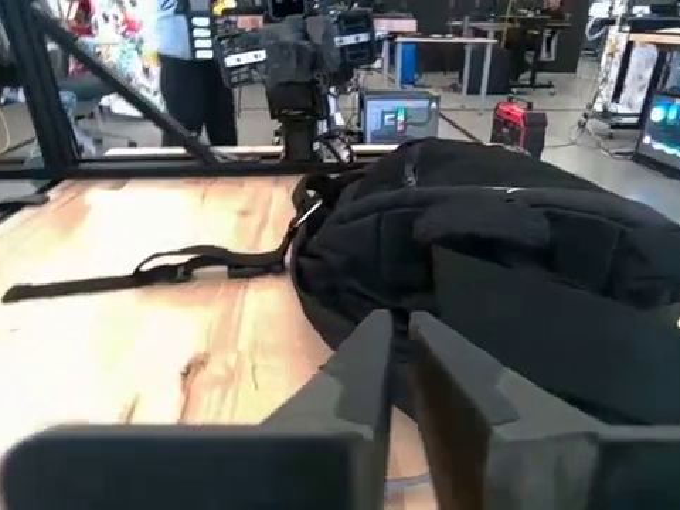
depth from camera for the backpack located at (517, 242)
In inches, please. 8.7 inches.
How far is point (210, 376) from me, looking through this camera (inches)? 12.9 inches.
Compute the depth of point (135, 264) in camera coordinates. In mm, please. 475 millimetres.
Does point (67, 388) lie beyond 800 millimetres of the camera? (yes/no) No.
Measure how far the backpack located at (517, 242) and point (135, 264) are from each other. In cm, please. 39.0 centimetres.
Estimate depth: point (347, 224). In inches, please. 11.7 inches.
